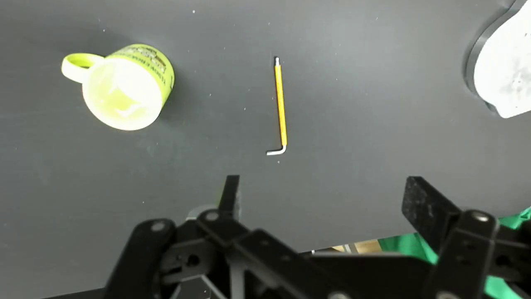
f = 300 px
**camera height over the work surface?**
approx. 44.7 centimeters

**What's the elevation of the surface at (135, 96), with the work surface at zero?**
approx. 8.0 centimeters

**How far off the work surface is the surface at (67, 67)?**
approx. 7.1 centimeters

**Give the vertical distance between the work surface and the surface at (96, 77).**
approx. 9.2 centimeters

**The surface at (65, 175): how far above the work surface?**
approx. 0.0 centimeters

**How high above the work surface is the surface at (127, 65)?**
approx. 9.2 centimeters

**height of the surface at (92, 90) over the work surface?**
approx. 9.3 centimeters

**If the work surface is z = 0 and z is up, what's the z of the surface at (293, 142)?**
approx. 0.0 centimeters

